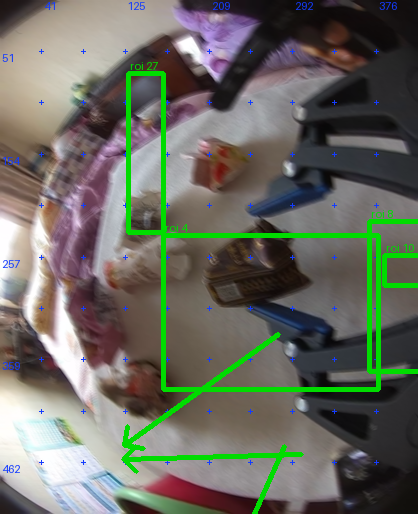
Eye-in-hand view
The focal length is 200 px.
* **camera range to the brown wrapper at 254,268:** 0.109 meters.
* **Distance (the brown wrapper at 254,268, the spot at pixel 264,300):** 0.023 meters.
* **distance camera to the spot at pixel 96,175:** 0.913 meters.
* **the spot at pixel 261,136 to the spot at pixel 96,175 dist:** 1.019 meters.
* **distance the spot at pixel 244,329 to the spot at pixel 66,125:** 2.213 meters.
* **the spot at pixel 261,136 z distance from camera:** 0.196 meters.
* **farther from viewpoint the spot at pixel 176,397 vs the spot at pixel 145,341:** The spot at pixel 145,341.
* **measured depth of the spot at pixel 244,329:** 0.154 meters.
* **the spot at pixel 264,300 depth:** 0.115 meters.
